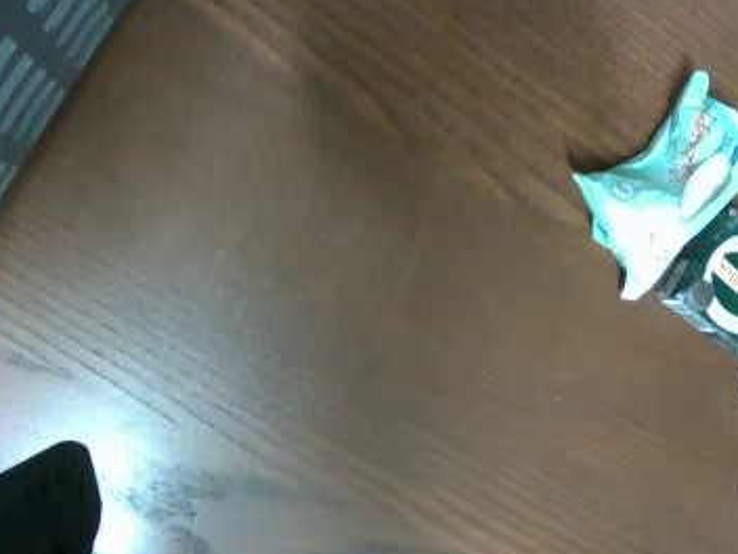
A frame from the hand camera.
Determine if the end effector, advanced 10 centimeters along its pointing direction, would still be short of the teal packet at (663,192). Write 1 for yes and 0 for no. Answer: 1
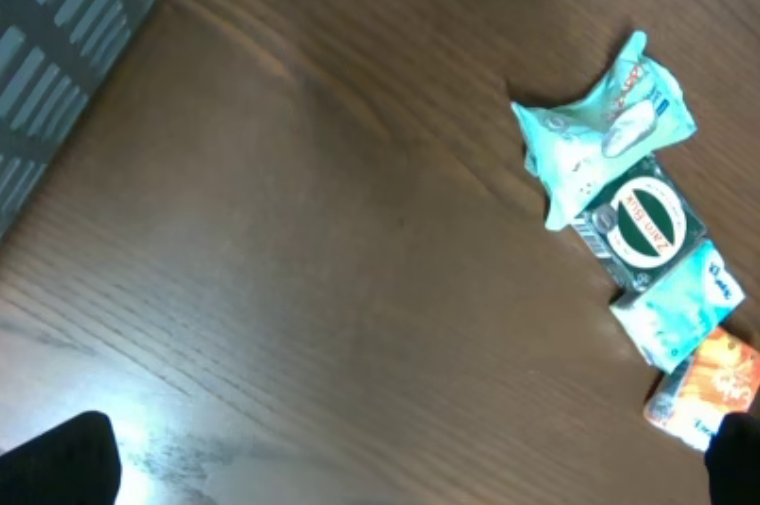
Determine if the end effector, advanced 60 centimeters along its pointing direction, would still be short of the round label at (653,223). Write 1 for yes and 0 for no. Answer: 0
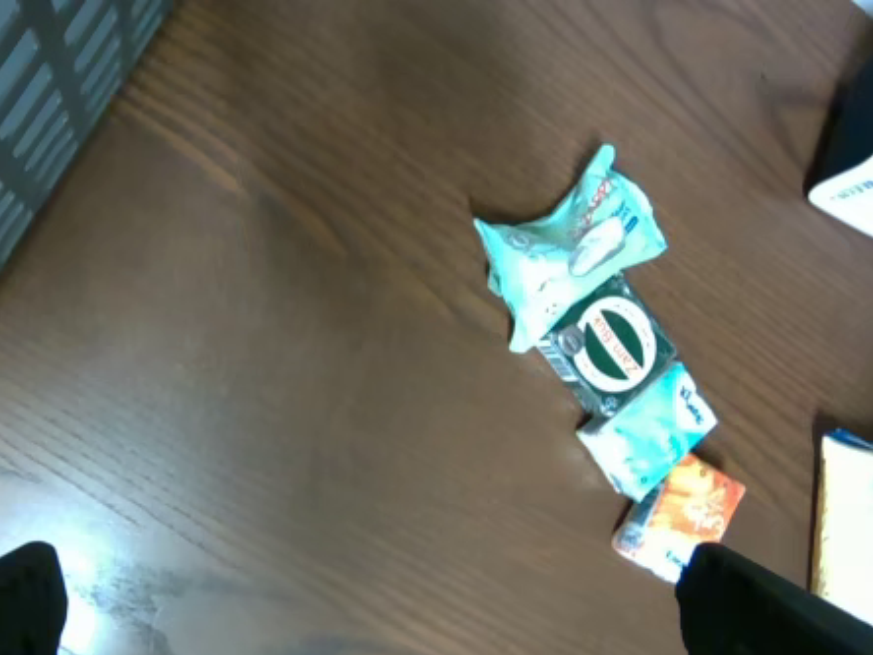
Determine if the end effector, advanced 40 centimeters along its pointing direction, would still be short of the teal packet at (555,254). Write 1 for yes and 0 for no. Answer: 0
